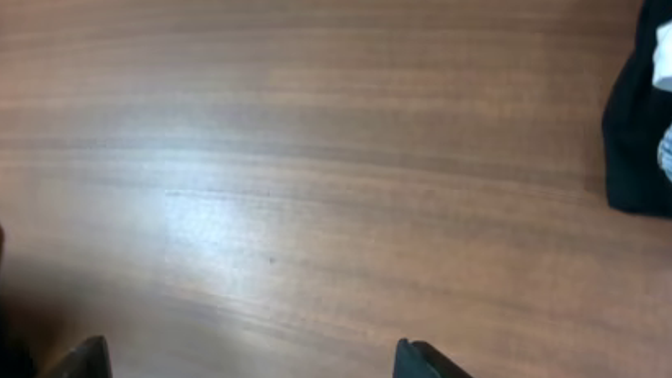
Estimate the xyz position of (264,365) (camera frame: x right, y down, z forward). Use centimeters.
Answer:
(-6.6, 15.9, 48.0)

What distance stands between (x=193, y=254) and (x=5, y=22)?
1.506 ft

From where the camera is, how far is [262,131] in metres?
0.53

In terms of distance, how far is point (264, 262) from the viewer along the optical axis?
0.50 metres

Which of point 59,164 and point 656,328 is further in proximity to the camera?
point 59,164

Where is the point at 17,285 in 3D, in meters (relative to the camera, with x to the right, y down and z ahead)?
(-0.372, 0.114, 0.579)

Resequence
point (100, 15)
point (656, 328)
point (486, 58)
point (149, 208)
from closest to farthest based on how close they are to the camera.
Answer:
point (656, 328), point (486, 58), point (149, 208), point (100, 15)

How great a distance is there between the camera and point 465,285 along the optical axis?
1.469 feet

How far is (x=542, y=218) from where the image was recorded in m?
0.44

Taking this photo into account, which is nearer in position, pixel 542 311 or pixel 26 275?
pixel 542 311

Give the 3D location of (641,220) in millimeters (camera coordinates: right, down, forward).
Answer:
(223, 22, 423)

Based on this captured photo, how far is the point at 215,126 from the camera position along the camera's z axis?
54.3cm

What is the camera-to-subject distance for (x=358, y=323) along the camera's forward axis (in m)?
0.47

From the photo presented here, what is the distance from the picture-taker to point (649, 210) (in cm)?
41.4

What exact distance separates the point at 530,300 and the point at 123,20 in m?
0.53

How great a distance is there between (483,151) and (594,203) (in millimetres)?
90

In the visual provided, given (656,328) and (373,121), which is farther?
(373,121)

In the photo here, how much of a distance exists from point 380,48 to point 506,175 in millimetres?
164

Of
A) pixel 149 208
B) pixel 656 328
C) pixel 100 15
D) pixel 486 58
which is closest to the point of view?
pixel 656 328

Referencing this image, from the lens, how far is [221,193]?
0.53 meters

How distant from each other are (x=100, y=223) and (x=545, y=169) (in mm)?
444

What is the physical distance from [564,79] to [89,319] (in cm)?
51.1

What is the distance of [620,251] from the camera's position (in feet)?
1.39
